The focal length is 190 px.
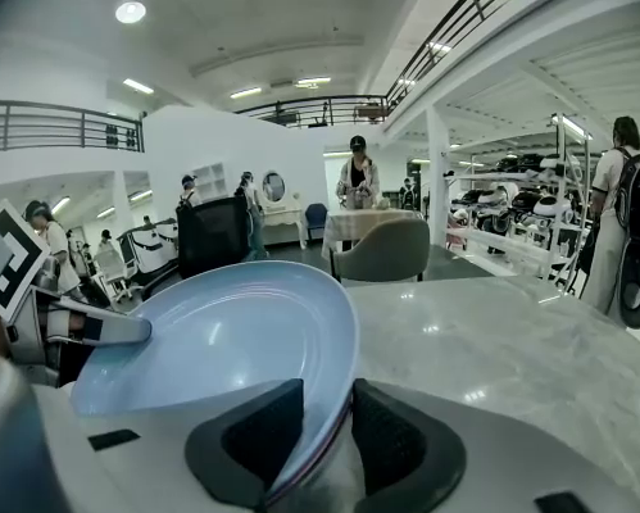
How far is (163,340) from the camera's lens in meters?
0.151

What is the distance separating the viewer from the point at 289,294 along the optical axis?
0.559 feet

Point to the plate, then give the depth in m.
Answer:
[225, 334], 0.162 m

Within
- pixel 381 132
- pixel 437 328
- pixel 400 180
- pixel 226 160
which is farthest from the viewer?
pixel 400 180

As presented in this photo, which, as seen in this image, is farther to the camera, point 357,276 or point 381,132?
point 381,132

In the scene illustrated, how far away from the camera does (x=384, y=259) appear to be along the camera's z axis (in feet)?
2.447

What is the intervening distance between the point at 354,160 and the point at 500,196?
1.802 metres

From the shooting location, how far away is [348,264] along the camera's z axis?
2.683 ft

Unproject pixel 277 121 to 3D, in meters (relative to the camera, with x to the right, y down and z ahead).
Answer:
(-1.105, -3.545, 4.628)

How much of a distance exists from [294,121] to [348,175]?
395.8 cm

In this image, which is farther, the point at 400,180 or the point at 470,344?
the point at 400,180

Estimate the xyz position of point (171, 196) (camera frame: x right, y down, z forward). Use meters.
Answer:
(-2.992, -1.292, 3.414)

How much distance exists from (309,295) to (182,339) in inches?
5.22

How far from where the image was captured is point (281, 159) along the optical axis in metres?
3.524

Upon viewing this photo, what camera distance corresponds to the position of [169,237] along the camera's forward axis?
330.7 centimetres

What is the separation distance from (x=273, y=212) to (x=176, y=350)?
3650 millimetres

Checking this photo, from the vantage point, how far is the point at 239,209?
105.9cm

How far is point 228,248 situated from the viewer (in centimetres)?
104.0
